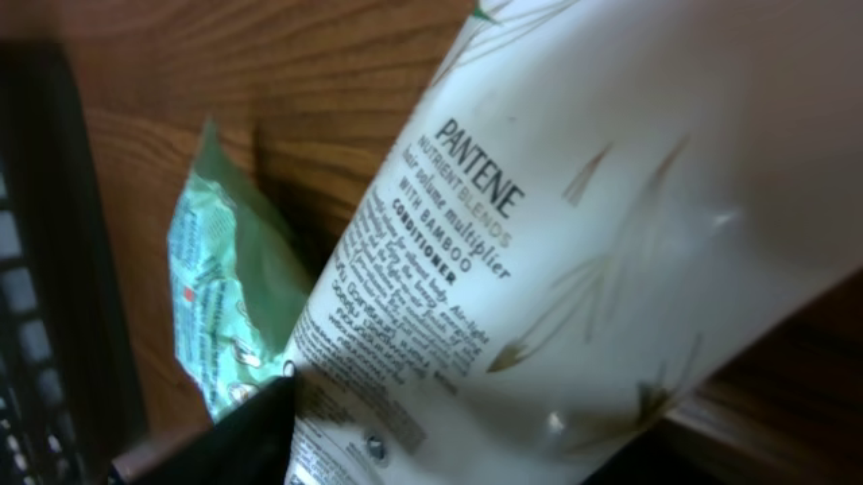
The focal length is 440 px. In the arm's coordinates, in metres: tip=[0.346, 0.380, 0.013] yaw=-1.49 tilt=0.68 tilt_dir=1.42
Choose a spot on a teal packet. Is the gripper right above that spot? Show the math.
Teal packet: pixel (240, 280)
Spot straight below the gripper: (426, 401)
Offset right in the picture ≈ -0.055 m
Offset up in the picture ≈ 0.017 m
Picture right, in the arm's axes = (cos(yaw), sin(yaw)) = (cos(-1.49), sin(-1.49)) = (0.081, -0.997)
Picture up, in the arm's axes = (-sin(yaw), cos(yaw)) = (0.997, 0.081)
Move = offset right × picture right + offset up × picture up = -0.055 × (0.081, -0.997) + 0.017 × (0.997, 0.081) = (0.012, 0.056) m
Goal = tip + move = (0.346, 0.380) + (0.012, 0.056) = (0.358, 0.436) m
Distance to move = √(0.012² + 0.056²) = 0.057 m
Lined up (within 0.02 m)? 0.057 ≥ 0.02, so no
